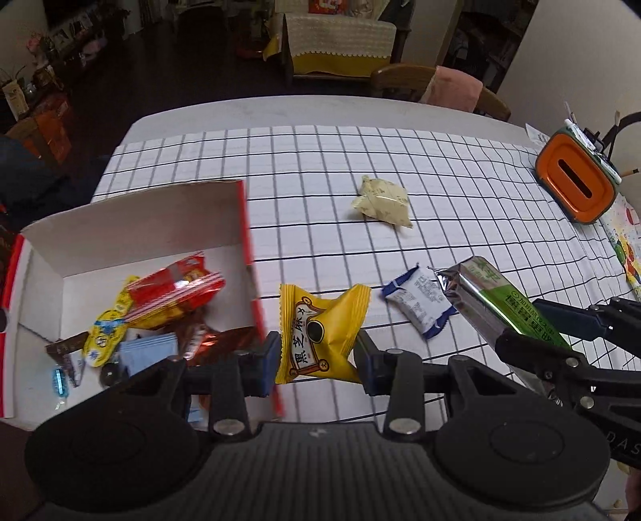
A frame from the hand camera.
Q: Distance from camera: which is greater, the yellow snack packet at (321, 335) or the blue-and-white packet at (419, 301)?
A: blue-and-white packet
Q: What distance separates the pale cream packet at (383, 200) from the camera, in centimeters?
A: 36.0
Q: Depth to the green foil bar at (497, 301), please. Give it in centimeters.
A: 15.4
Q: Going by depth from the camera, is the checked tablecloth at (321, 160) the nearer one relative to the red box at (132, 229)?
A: Nope
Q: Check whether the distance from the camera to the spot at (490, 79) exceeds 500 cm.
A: Nope
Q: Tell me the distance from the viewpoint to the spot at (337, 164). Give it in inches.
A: 17.3
